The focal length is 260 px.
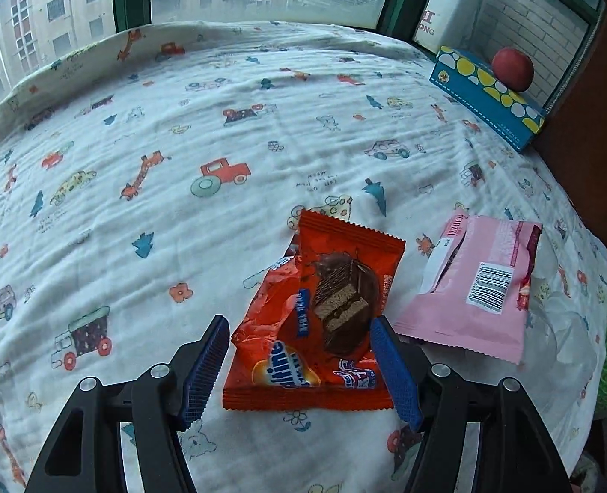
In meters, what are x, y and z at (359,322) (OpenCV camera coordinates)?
(0.026, 0.035, 0.119)

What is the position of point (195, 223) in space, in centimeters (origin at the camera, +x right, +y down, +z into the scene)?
(-6.8, -1.5, 15.8)

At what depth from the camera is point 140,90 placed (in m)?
0.234

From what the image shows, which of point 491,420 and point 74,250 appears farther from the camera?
point 74,250

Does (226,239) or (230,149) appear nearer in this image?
(226,239)

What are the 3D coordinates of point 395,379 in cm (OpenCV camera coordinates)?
(3.3, 4.7, 8.1)

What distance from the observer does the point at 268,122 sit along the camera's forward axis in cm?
22.2

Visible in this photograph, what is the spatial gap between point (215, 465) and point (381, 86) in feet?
1.420

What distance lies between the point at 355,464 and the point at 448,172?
26.1 centimetres

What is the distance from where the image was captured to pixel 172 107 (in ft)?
0.718

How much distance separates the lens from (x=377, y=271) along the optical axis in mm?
130

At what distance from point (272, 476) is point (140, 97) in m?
0.360

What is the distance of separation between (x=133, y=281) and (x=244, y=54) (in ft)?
1.168

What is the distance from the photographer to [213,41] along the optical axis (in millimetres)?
296

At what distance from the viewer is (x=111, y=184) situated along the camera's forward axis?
0.162 m

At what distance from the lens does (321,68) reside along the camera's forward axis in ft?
1.022

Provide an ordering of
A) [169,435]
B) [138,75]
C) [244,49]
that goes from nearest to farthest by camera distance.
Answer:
[169,435], [138,75], [244,49]

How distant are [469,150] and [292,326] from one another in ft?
1.017

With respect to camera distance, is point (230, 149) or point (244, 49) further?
point (244, 49)

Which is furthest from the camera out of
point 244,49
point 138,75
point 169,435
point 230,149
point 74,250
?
point 244,49

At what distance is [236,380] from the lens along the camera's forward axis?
109 millimetres

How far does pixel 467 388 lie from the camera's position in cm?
6.1

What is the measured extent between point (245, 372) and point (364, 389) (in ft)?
0.188
